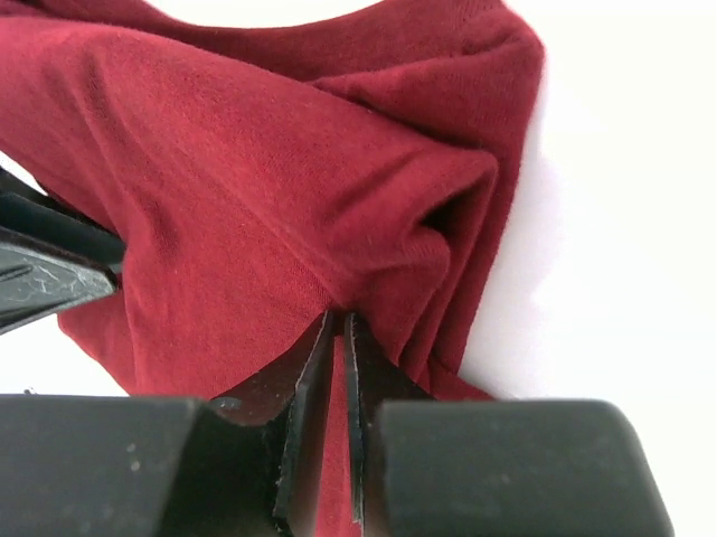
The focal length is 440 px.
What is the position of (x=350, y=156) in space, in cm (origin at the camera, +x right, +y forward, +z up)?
(-0.2, 12.4, 3.4)

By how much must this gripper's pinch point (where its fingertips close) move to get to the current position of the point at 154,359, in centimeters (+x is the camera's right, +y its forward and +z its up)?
(-8.8, 5.3, -2.3)

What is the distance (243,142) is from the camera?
0.14m

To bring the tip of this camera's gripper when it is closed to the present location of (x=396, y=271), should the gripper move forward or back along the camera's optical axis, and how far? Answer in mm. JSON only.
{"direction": "back", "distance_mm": 22}

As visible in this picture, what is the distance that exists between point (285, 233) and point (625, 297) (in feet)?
0.31

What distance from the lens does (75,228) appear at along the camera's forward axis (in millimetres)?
219

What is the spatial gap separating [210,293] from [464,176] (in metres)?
0.12

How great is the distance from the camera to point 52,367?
556 millimetres

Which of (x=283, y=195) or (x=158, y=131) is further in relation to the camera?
(x=158, y=131)

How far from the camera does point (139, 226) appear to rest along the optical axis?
0.631 feet

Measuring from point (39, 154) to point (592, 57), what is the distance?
246 mm

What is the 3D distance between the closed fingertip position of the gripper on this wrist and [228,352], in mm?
57

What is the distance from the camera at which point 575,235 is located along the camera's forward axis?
9.6 cm

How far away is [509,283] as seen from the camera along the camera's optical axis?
112 millimetres

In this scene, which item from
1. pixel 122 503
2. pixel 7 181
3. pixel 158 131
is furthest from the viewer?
pixel 7 181

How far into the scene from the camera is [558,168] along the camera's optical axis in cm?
9.5

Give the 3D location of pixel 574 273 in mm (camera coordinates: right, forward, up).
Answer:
(49, 99, 0)

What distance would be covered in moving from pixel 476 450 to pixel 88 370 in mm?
500

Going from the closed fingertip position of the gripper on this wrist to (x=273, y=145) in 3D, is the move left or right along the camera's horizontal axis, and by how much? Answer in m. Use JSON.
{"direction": "left", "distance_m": 0.019}

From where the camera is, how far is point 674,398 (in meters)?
0.10

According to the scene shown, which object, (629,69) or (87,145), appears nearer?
(629,69)

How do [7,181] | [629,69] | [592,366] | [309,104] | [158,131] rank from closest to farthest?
[629,69] < [592,366] < [309,104] < [158,131] < [7,181]

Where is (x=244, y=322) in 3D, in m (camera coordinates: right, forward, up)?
(-0.045, 0.172, -0.019)

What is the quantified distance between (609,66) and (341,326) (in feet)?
0.31

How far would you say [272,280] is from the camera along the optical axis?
0.523ft

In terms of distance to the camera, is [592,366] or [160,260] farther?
[160,260]

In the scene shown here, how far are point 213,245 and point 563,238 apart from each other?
0.13 metres
